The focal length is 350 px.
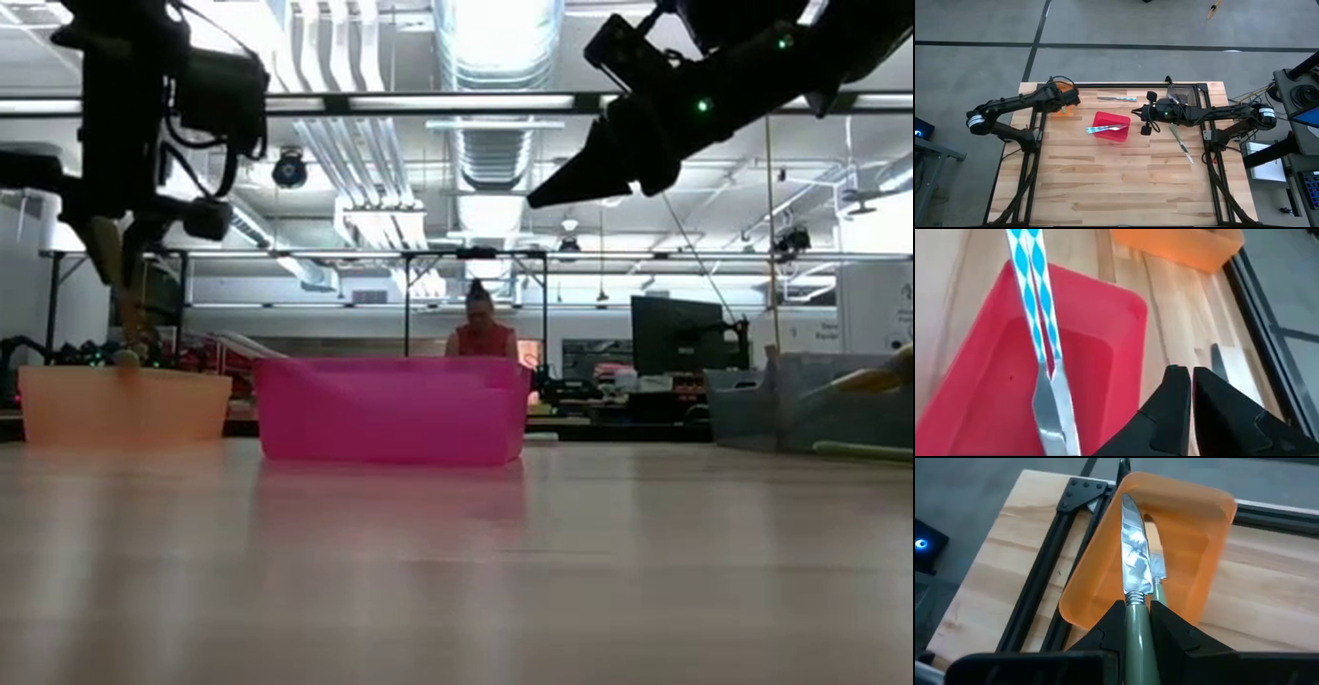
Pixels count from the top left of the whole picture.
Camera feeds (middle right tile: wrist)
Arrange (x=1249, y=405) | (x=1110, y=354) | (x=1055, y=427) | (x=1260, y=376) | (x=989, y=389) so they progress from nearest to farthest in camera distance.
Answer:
(x=1249, y=405), (x=1055, y=427), (x=989, y=389), (x=1110, y=354), (x=1260, y=376)

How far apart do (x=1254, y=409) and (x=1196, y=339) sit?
0.35 m

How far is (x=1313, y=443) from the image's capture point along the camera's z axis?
6.1 centimetres

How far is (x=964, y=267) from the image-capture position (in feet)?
1.21

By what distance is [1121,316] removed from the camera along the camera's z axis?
0.34m

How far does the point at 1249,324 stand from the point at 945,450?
1.216 feet

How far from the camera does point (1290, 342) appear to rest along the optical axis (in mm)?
1873

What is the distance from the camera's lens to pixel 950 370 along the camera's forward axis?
230mm

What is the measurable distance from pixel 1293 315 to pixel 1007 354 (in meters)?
2.10

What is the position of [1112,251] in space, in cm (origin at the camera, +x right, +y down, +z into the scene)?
(-0.5, -12.1, 46.4)

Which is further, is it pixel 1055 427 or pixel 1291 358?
pixel 1291 358

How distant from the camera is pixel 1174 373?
0.10 metres

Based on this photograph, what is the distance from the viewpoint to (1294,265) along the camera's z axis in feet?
8.10

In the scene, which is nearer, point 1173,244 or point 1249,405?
point 1249,405

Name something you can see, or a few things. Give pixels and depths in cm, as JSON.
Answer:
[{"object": "blue-and-white patterned fork", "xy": [1031, 306], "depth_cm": 29.0}]

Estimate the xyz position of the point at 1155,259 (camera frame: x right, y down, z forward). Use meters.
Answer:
(0.056, -0.117, 0.486)

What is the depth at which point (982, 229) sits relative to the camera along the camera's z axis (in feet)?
1.35

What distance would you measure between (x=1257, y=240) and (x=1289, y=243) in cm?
38.1
